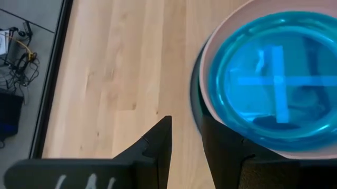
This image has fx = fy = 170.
Input: How far is the translucent cyan plate at (274, 79) from my fingertips, in cm? Round it. Digits only.
Output: 16
